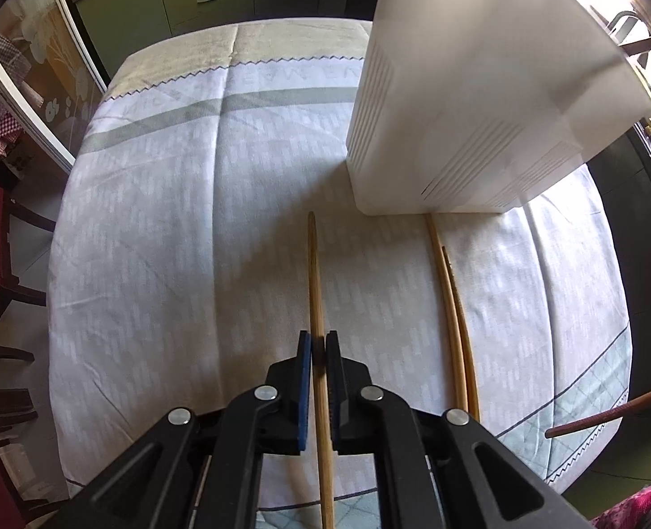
How far from the camera would you say point (x=227, y=180) is?
A: 8 centimeters
B: 35 centimeters
C: 16 centimeters
Answer: C: 16 centimeters
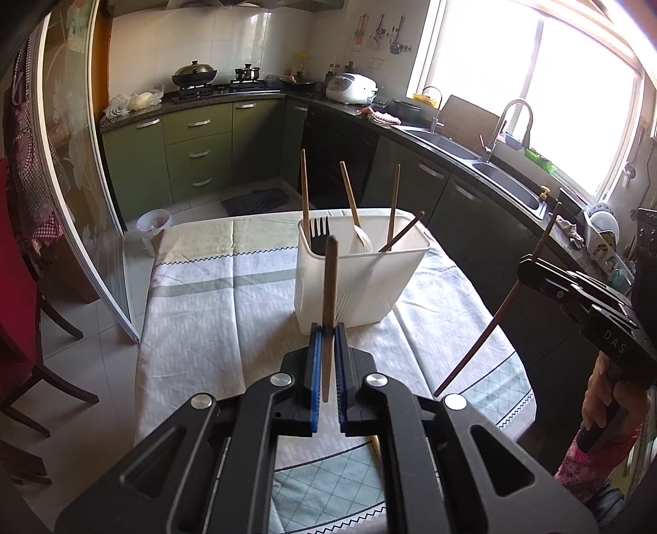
How far from the camera would you say point (x=340, y=288) is?
A: 60 centimeters
B: 130 centimeters
C: 27 centimeters
Answer: C: 27 centimeters
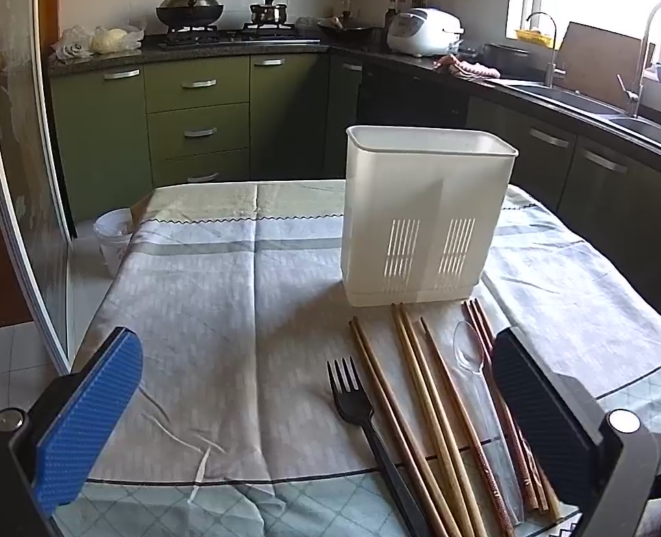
How far from the camera would you say point (x=205, y=401) is?
A: 30 centimeters
B: 58 centimeters
Answer: A: 30 centimeters
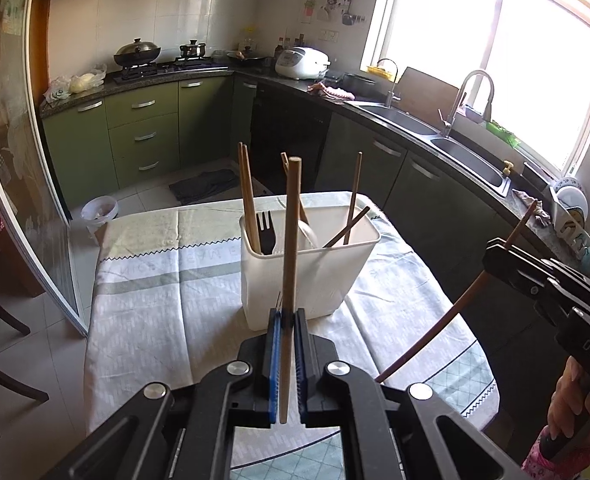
How far from the camera would you say point (x=70, y=292) is?
A: 189 centimeters
B: 87 centimeters
Answer: B: 87 centimeters
